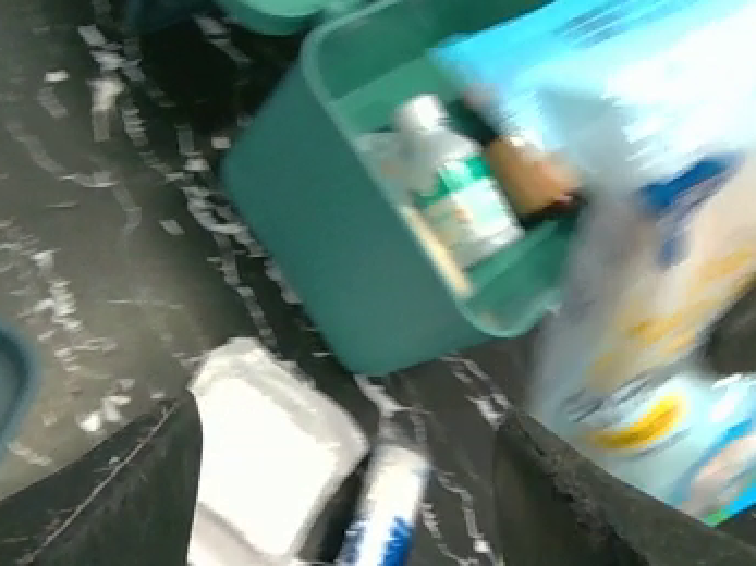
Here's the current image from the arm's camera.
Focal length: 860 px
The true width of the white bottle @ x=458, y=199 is 4.6 cm.
